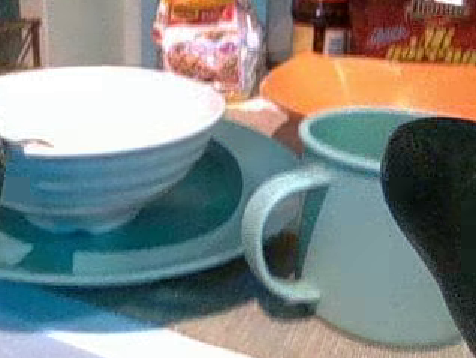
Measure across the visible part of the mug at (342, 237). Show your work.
Real span: about 9.6 cm
Edges: (324, 113), (358, 336)
Span in pixels = sqrt((358 - 324)^2 + (336 - 113)^2) = 226 px
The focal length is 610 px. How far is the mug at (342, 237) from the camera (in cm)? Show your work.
Depth = focal length * real span / span in pixels = 610 * 9.6 / 226 = 25.9 cm
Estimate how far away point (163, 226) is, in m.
0.324
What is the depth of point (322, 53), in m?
0.585
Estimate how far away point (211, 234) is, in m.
0.314
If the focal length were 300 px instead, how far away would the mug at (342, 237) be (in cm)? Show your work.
Depth = focal length * real span / span in pixels = 300 * 9.6 / 226 = 12.7 cm
